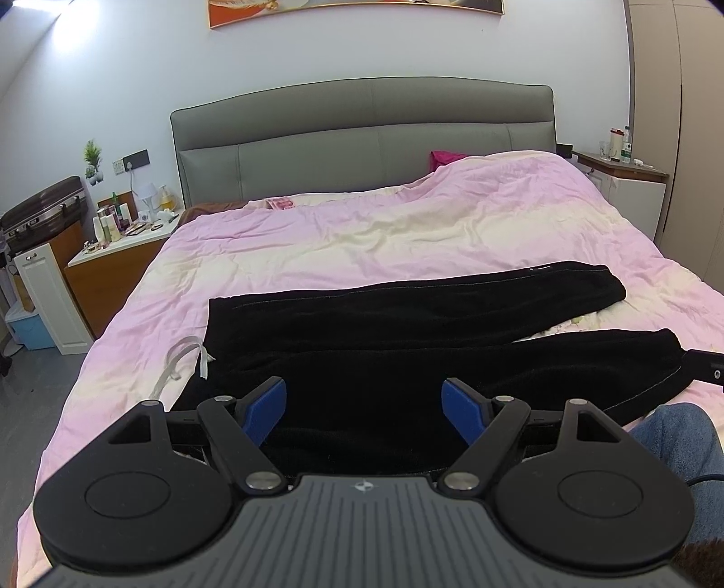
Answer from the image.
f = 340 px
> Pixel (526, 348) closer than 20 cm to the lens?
no
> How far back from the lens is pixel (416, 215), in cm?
Its depth is about 91.2 cm.
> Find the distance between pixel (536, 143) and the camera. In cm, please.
133.9 cm, roughly.
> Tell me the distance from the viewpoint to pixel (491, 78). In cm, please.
Depth: 132.7 cm.
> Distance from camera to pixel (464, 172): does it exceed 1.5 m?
no
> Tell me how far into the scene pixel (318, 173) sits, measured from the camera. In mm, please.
Roughly 1338 mm.
